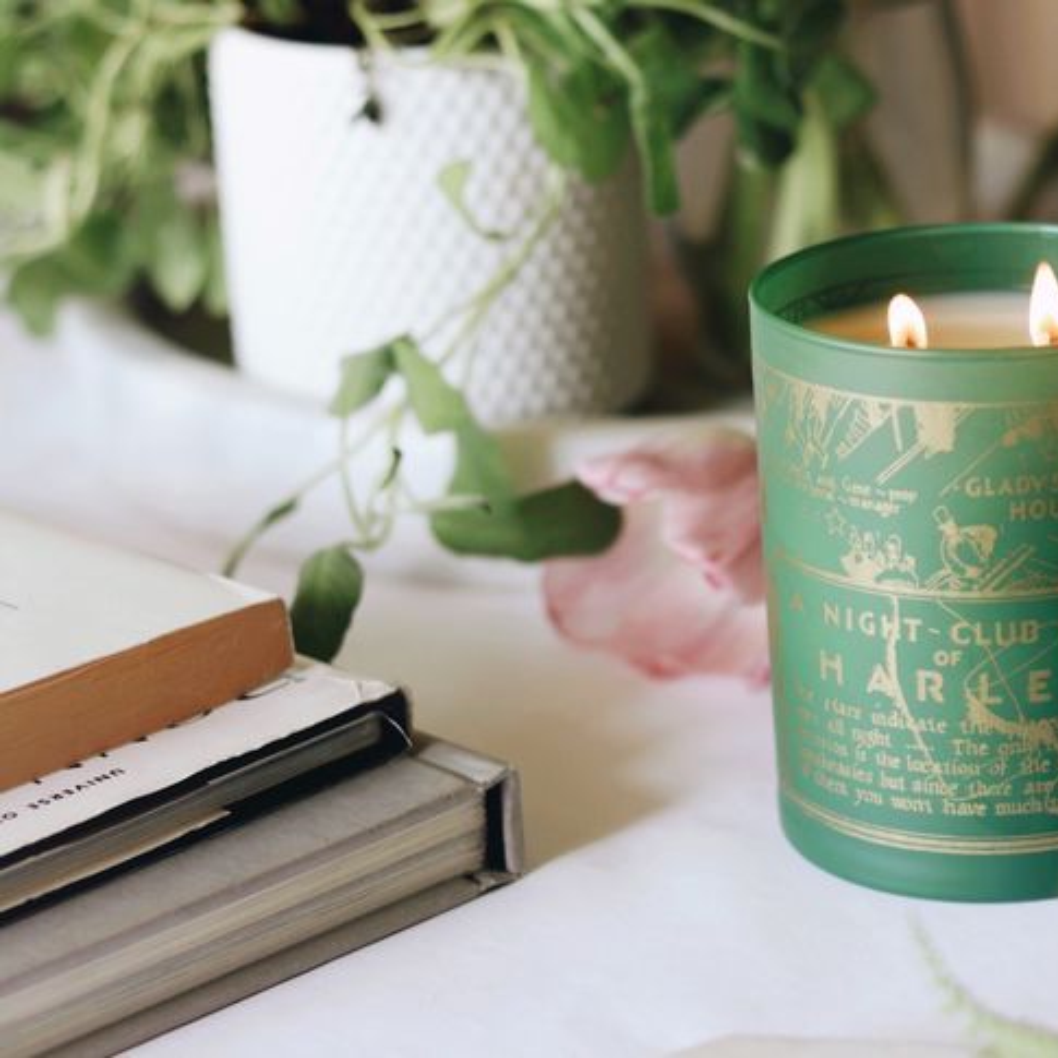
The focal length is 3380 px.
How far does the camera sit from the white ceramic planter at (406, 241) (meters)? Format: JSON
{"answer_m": 0.756}

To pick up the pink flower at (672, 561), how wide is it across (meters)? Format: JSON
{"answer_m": 0.050}

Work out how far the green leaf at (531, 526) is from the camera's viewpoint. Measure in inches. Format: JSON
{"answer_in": 26.9}

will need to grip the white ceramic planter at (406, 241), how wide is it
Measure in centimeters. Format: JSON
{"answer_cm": 11.1}

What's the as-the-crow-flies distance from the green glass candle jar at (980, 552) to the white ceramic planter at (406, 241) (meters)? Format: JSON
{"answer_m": 0.221}

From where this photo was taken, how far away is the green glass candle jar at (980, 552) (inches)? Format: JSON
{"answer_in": 22.9}

